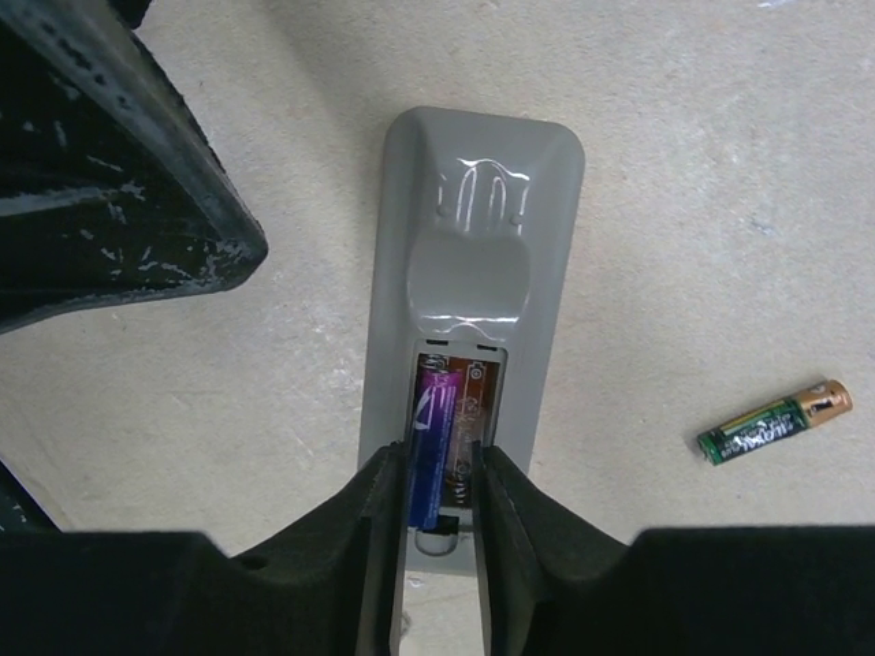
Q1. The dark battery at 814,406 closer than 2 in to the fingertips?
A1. no

